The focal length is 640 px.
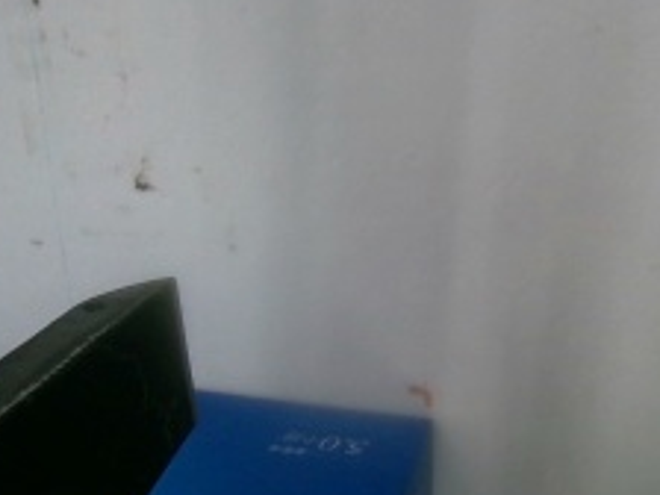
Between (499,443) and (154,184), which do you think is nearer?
(499,443)

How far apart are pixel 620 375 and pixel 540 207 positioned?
0.069 meters

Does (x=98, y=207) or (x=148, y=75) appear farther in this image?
(x=98, y=207)

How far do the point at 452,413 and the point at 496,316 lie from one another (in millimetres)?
44

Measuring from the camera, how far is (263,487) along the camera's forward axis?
0.689ft

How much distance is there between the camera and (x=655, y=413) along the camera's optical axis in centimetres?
21.8

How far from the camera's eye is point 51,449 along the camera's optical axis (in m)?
0.073

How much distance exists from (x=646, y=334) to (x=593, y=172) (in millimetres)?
62

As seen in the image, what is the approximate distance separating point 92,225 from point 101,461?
0.212 m

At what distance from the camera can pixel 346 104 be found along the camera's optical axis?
0.765 feet

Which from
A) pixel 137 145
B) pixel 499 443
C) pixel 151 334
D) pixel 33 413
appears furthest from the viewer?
pixel 137 145

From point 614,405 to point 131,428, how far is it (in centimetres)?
19.2

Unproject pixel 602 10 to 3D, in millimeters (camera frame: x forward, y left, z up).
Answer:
(198, -87, 77)

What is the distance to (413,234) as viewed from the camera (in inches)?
9.24

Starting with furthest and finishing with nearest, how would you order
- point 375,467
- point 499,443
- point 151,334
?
point 499,443, point 375,467, point 151,334

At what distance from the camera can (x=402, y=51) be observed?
22.2 cm

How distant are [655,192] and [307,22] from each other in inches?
5.27

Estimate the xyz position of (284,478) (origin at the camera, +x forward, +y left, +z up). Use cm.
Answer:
(21.4, 1.5, -7.7)

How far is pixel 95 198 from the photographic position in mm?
277

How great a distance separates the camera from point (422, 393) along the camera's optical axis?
247 millimetres

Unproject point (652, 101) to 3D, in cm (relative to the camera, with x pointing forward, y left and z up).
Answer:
(19.8, -10.6, 4.8)

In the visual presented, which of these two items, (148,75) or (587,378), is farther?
(148,75)

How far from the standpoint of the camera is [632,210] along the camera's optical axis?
0.678 feet
